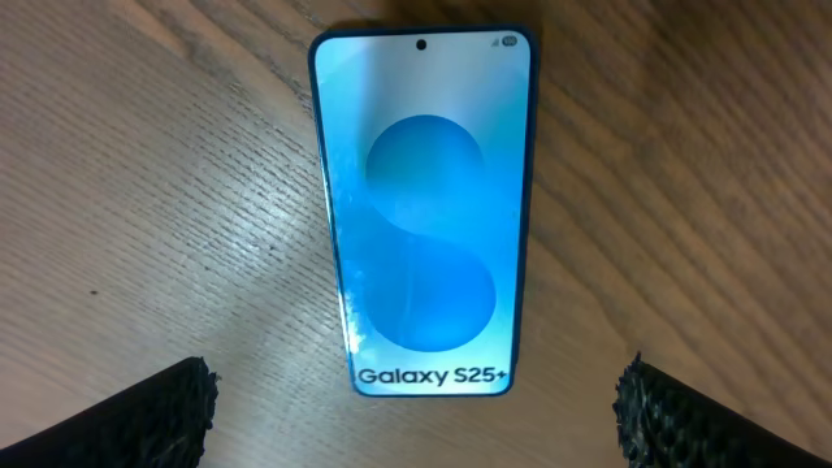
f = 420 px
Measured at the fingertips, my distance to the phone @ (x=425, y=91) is 3.7 inches.
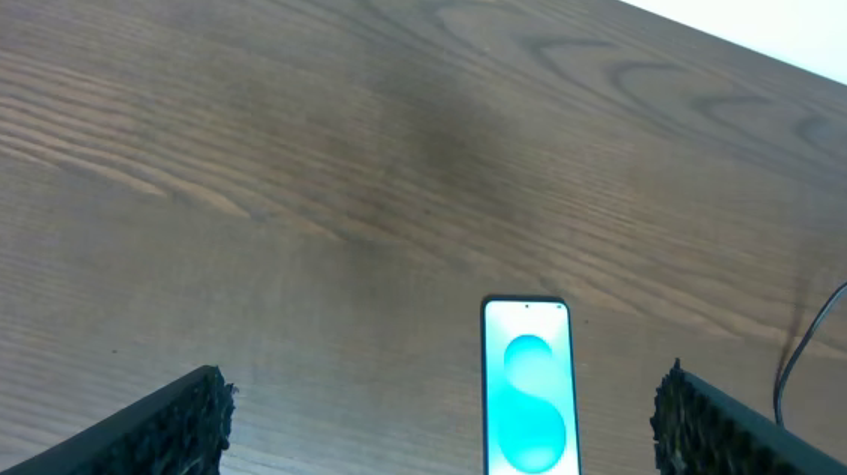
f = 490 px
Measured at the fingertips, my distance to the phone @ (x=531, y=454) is 12.3 inches.
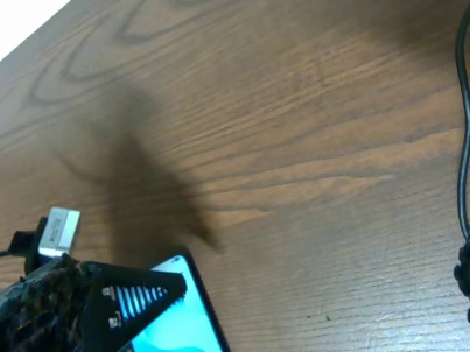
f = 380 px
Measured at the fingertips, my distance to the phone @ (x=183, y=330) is 11.3 inches.
